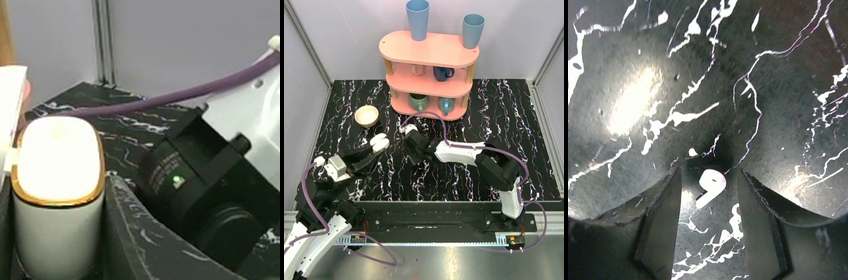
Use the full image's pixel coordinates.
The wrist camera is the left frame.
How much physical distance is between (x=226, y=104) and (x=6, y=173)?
0.727ft

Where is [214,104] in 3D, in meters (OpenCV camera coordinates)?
(0.045, -0.022, 0.336)

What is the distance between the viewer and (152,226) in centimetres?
10.6

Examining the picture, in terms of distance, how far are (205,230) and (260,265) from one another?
360 millimetres

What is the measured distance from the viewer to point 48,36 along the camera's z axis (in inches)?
40.18

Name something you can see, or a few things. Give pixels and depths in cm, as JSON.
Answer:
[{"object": "case", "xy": [59, 202], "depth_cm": 11.7}]

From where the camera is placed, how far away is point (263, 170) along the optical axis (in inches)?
12.26

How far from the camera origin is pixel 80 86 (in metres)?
1.116

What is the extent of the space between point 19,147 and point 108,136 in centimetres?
78.8

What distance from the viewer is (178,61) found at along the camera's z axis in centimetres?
105.2

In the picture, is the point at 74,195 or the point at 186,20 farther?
the point at 186,20

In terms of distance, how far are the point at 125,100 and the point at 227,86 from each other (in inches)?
28.47

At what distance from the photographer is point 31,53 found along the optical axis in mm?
999

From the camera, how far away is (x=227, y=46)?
3.198 ft

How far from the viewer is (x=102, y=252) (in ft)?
0.408

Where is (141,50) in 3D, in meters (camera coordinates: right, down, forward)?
(0.002, -0.184, 1.099)

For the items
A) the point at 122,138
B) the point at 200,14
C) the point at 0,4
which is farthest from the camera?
the point at 200,14

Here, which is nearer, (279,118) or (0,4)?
(279,118)
